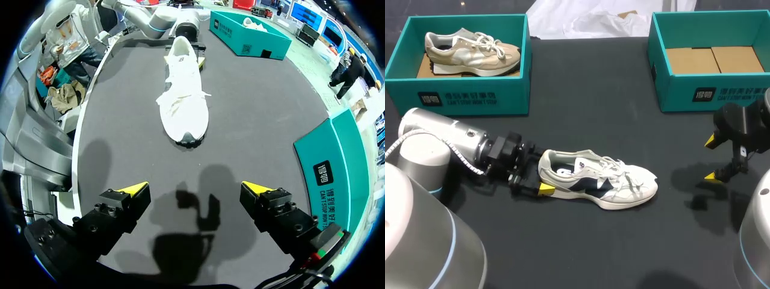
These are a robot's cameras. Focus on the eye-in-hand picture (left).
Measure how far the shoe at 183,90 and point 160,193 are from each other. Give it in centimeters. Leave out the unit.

21.1

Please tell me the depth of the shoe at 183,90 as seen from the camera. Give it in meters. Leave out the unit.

0.242

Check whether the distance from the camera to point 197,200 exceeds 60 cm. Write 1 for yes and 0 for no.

0

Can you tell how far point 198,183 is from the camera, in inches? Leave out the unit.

9.6

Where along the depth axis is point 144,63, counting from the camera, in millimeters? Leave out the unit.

413

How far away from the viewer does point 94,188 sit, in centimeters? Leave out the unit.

22.9

